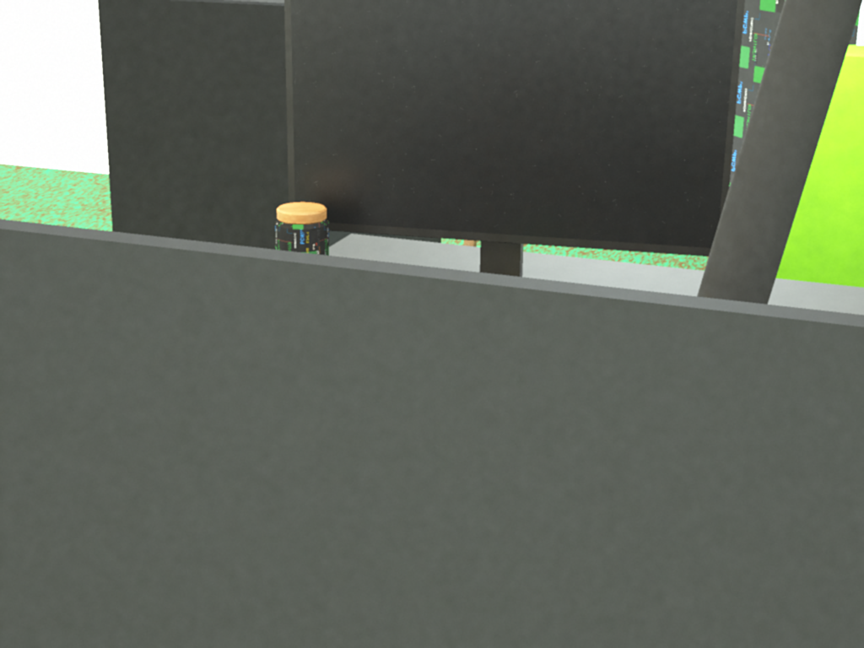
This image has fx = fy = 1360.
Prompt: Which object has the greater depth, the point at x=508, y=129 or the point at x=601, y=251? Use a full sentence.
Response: Between the point at x=508, y=129 and the point at x=601, y=251, the more distant from the lens is the point at x=601, y=251.

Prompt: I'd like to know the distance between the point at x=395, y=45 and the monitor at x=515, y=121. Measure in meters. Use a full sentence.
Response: The point at x=395, y=45 and the monitor at x=515, y=121 sit about 0.18 m from each other.

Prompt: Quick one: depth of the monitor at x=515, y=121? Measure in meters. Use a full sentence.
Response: The range from the camera to the monitor at x=515, y=121 is 1.76 m.

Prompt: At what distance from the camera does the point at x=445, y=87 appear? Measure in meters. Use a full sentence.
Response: The point at x=445, y=87 lies at roughly 1.77 m from the camera.

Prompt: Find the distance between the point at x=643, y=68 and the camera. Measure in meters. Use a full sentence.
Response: The picture puts the point at x=643, y=68 at a depth of 1.70 m.

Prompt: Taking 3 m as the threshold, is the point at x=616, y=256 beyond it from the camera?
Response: Yes.

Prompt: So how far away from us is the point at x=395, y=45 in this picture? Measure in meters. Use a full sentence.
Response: From the lens, the point at x=395, y=45 is about 1.76 m away.

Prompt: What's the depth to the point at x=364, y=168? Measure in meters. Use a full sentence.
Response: The point at x=364, y=168 appears at a camera distance of 1.82 m.

